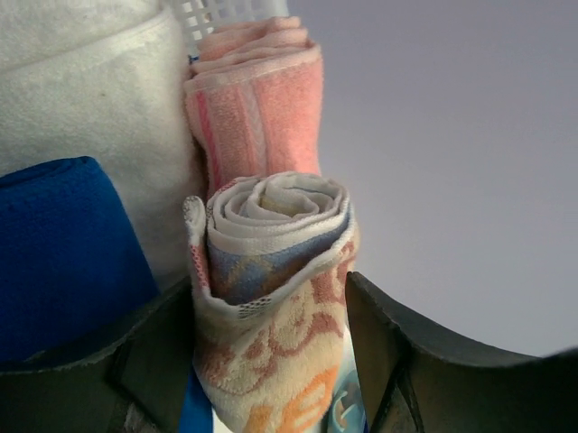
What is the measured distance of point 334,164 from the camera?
0.438 m

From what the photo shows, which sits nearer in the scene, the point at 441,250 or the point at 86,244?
the point at 86,244

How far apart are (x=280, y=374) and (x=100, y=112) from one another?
0.130 metres

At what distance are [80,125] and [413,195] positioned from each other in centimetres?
36.4

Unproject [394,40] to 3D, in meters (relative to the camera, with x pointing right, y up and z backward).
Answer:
(0.084, 0.151, -0.295)

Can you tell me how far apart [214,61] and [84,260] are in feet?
0.377

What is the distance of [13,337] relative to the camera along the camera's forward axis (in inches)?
4.44

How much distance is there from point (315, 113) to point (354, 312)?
120mm

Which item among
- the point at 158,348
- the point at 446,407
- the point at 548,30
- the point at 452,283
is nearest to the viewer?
the point at 446,407

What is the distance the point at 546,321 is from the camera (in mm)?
513

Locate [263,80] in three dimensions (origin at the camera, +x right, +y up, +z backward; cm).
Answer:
(-1.6, 6.9, -17.5)

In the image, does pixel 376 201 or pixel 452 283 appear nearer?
pixel 376 201

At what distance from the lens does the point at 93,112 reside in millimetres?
146

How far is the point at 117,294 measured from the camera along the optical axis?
13.3cm

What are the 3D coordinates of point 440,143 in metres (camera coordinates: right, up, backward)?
(0.147, 0.077, -0.355)

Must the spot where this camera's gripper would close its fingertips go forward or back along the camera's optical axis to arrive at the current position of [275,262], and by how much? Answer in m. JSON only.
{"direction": "back", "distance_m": 0.024}

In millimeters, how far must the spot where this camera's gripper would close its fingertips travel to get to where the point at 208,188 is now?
92

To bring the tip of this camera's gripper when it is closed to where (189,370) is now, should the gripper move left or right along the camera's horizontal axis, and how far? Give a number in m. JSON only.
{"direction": "left", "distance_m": 0.030}

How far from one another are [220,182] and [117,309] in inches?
3.57

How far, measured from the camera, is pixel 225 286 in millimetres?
127

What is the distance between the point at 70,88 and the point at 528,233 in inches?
17.57

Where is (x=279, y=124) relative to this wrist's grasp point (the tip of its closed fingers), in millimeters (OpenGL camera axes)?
(0, 74, -38)

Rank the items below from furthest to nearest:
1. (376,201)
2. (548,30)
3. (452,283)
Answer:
(452,283) > (376,201) > (548,30)

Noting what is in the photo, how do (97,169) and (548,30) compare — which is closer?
(97,169)

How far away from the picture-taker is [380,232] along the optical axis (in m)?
0.507

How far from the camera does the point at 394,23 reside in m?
0.284

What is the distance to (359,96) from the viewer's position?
13.79 inches
